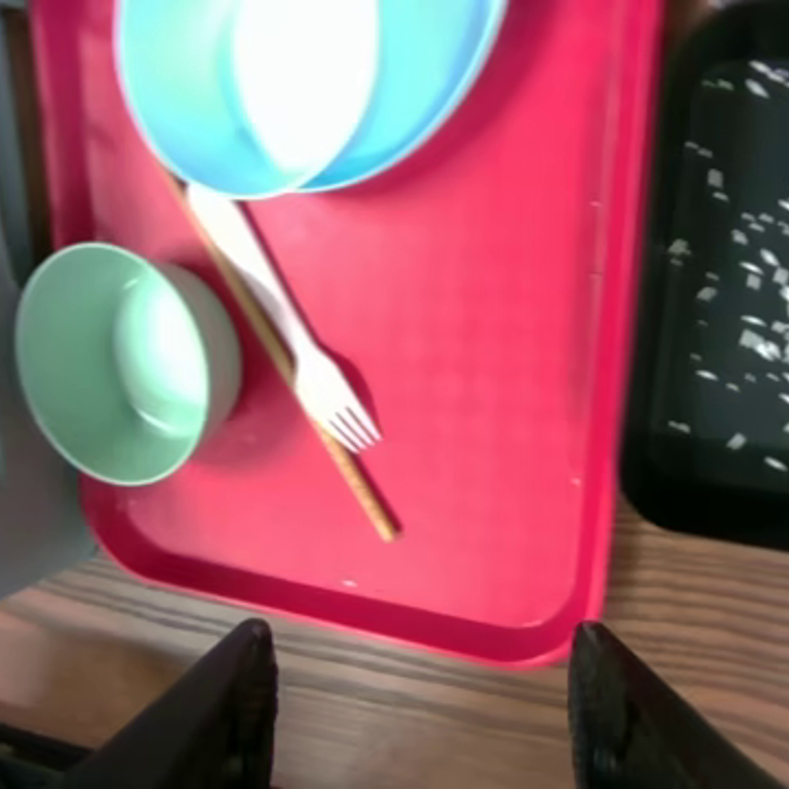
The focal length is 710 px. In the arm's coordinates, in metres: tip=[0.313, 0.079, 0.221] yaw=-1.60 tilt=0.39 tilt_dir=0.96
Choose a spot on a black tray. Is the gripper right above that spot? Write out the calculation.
Black tray: pixel (702, 489)
Going straight down, the gripper lands at: (594, 366)
Gap right in the image ≈ 0.047 m
Gap up in the image ≈ -0.050 m
Image right, in the arm's axes = (cos(yaw), sin(yaw)) = (cos(-1.60), sin(-1.60)) = (-0.029, -1.000)
Image up, in the arm's axes = (-sin(yaw), cos(yaw)) = (1.000, -0.029)
Move = gap right * image right + gap up * image up = 0.047 * (-0.029, -1.000) + (-0.050) * (1.000, -0.029) = (-0.051, -0.046) m
Target = tip + move = (0.313, 0.079) + (-0.051, -0.046) = (0.262, 0.033) m
Length of the move = sqrt((-0.051)^2 + (-0.046)^2) = 0.069 m
Lined up (within 0.02 m)? 0.069 >= 0.02, so no
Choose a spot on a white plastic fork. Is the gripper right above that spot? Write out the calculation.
White plastic fork: pixel (327, 395)
Going straight down, the gripper lands at: (594, 366)
Gap right in the image ≈ -0.126 m
Gap up in the image ≈ -0.022 m
Image right, in the arm's axes = (cos(yaw), sin(yaw)) = (cos(-1.60), sin(-1.60)) = (-0.029, -1.000)
Image up, in the arm's axes = (-sin(yaw), cos(yaw)) = (1.000, -0.029)
Move = gap right * image right + gap up * image up = -0.126 * (-0.029, -1.000) + (-0.022) * (1.000, -0.029) = (-0.018, 0.127) m
Target = tip + move = (0.313, 0.079) + (-0.018, 0.127) = (0.295, 0.206) m
Length of the move = sqrt((-0.018)^2 + 0.127^2) = 0.128 m
Lined up (within 0.02 m)? 0.128 >= 0.02, so no
